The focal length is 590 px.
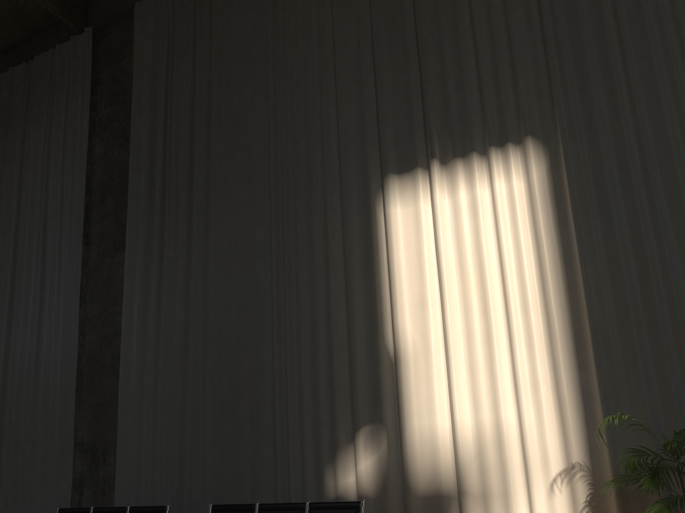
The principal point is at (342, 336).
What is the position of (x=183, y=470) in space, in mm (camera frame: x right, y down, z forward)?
(-2024, 1718, 7488)

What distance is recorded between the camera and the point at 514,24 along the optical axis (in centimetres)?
648

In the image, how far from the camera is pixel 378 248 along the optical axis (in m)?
6.78

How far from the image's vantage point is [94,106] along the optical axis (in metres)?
9.86

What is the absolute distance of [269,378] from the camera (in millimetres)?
7164

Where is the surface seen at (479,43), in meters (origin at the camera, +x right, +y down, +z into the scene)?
(1.55, -3.30, 6.62)

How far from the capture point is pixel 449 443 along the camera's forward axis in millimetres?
6037

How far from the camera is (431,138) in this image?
6.63 meters

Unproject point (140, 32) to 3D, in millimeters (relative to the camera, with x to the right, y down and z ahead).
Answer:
(-3233, -4855, 9391)

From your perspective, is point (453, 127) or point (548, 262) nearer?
point (548, 262)

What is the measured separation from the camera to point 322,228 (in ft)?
23.6

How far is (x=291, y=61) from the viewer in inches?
309

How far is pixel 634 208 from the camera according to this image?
5581mm

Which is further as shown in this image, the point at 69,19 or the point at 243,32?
the point at 69,19

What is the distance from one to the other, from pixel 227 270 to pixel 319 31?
3.39 metres

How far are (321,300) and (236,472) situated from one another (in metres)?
2.31

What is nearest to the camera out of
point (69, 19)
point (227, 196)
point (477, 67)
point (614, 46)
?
point (614, 46)

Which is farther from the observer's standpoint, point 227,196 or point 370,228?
point 227,196

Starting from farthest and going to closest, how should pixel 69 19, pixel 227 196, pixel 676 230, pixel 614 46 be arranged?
pixel 69 19
pixel 227 196
pixel 614 46
pixel 676 230

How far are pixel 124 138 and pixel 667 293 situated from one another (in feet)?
26.5

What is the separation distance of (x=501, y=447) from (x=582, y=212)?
2466 mm

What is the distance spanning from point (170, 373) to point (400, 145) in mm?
4159

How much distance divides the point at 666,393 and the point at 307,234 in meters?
4.29
